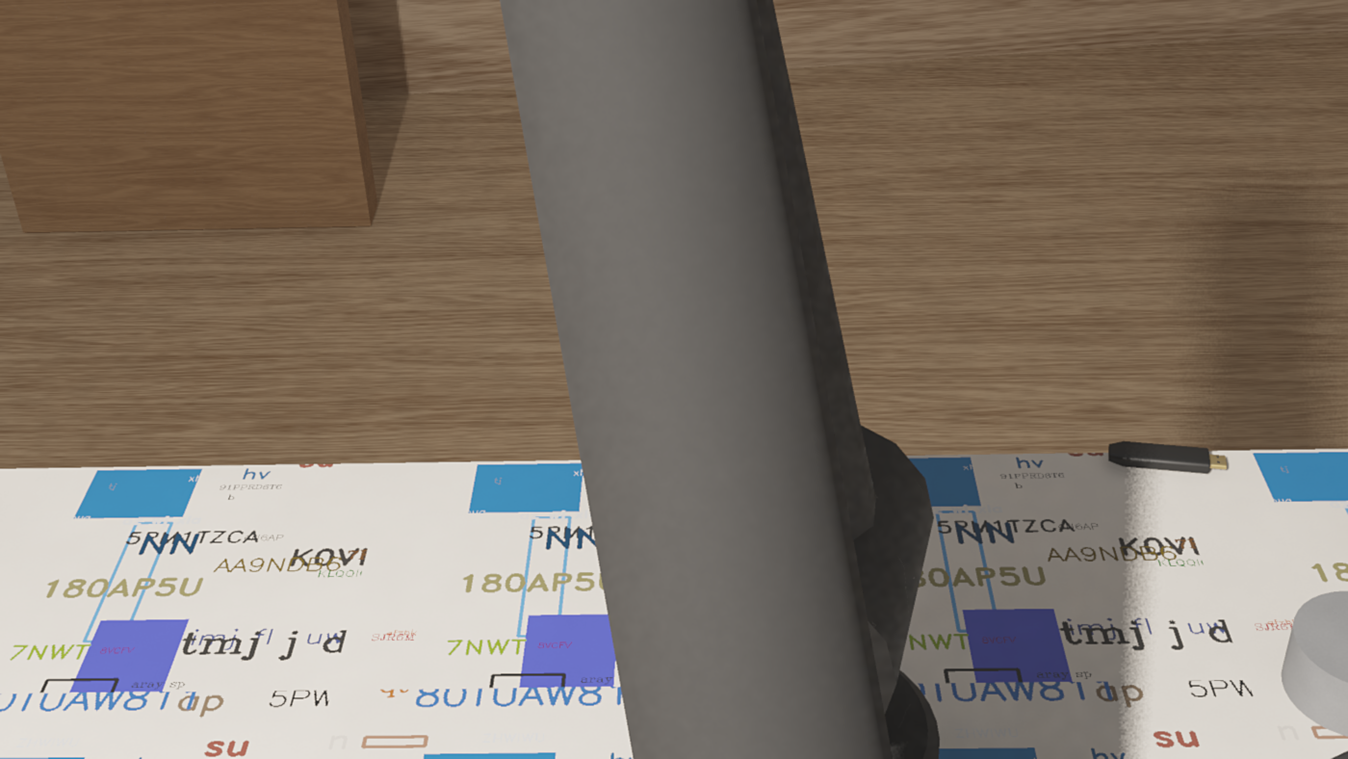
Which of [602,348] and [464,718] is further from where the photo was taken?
[464,718]

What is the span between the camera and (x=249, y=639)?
2.054ft

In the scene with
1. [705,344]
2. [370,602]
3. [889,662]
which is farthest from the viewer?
[370,602]

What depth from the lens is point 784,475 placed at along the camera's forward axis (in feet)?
1.054

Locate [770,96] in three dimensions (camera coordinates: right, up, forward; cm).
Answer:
(2.0, 5.8, 33.7)

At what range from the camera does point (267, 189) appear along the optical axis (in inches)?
107.72

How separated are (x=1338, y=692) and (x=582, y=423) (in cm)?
34.8

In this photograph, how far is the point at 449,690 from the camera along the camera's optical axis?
23.65 inches

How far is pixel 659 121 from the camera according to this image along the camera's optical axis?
0.319m

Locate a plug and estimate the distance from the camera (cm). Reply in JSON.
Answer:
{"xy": [1164, 457], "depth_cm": 69.2}

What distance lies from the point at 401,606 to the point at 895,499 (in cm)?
23.1

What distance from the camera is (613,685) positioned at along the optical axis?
600 millimetres

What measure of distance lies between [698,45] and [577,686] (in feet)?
1.090

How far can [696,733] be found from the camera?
0.319 metres

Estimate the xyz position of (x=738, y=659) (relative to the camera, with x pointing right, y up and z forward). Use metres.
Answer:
(0.012, -0.054, 0.317)

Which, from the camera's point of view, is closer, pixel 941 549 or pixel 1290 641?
pixel 1290 641

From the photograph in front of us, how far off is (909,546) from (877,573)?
0.024 meters

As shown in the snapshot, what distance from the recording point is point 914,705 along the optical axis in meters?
0.540
